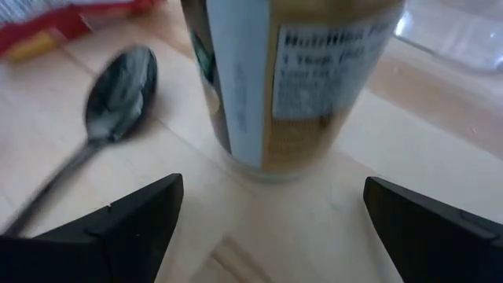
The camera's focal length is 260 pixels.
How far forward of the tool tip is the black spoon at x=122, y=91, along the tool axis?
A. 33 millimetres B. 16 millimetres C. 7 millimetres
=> A
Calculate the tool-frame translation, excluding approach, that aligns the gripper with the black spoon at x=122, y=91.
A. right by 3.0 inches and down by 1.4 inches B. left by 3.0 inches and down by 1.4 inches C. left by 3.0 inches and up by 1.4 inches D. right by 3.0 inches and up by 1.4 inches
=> C
